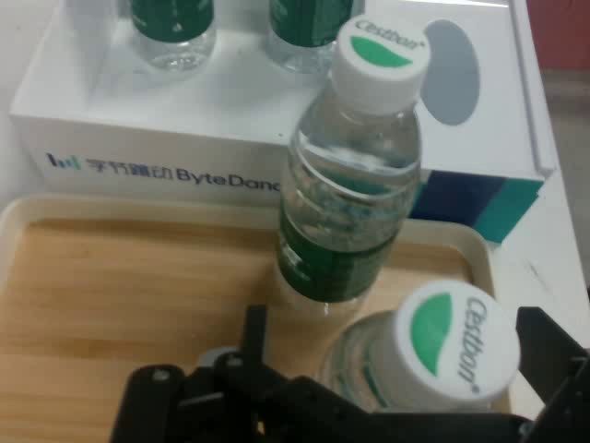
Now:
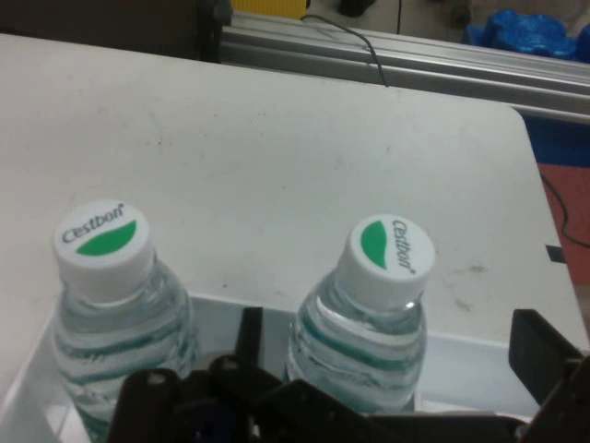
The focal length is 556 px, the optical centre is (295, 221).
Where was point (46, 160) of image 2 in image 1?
out of view
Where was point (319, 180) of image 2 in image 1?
out of view
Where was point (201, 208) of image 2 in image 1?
out of view
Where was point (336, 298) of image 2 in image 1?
moved
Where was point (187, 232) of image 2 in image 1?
out of view
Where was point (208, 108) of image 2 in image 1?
out of view
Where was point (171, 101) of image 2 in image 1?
out of view
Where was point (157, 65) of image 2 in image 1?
out of view
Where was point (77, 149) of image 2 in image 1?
out of view
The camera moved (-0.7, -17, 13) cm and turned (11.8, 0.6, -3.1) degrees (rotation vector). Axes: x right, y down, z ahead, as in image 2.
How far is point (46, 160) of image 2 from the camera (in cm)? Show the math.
Match in image 1: out of view, so can't triangulate
Depth ≈ 46.2 cm
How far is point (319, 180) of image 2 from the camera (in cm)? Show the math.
Match in image 1: out of view, so can't triangulate
Depth ≈ 47.6 cm
